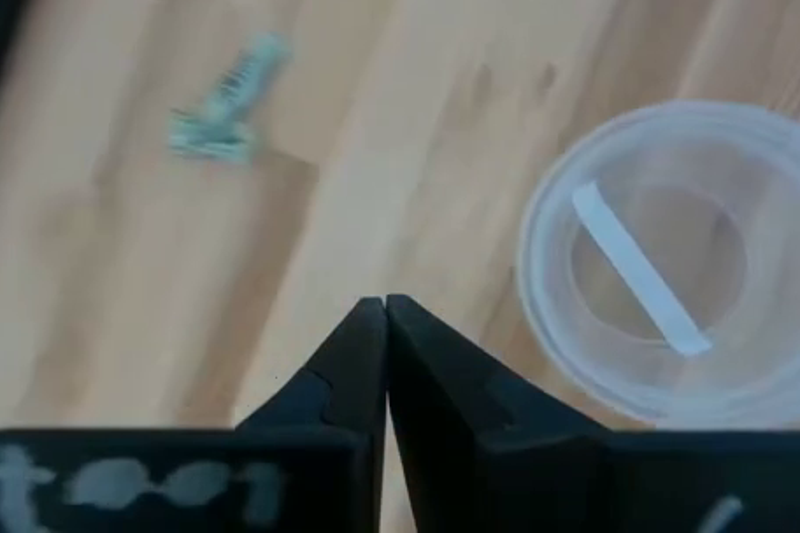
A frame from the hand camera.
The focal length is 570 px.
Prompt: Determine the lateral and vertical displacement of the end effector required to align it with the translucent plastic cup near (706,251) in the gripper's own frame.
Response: Right by 13.6 centimetres; down by 3.2 centimetres.

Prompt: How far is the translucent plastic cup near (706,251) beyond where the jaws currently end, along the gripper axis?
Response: 11.1 centimetres.

